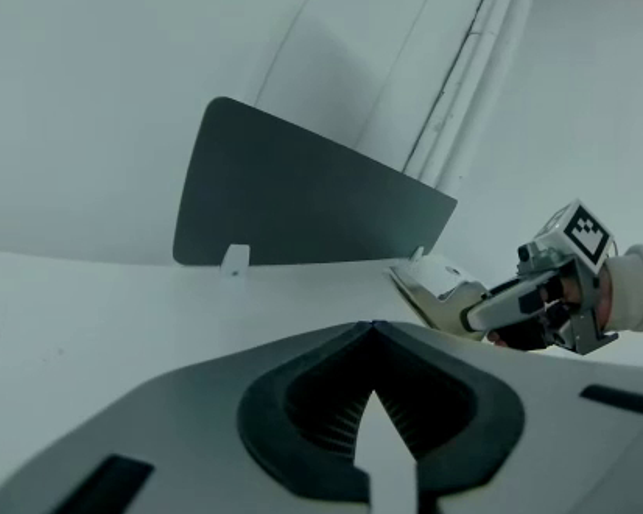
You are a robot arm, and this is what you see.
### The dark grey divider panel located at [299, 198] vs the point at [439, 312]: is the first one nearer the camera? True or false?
False

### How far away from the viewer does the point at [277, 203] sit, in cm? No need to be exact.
38 cm.

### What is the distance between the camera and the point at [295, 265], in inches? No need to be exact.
Looks like 20 in.

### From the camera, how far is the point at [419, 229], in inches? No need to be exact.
Somewhere near 28 in.

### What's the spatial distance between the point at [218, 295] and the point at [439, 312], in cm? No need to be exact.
Looks like 32 cm.

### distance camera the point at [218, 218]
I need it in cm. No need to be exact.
35 cm from the camera.

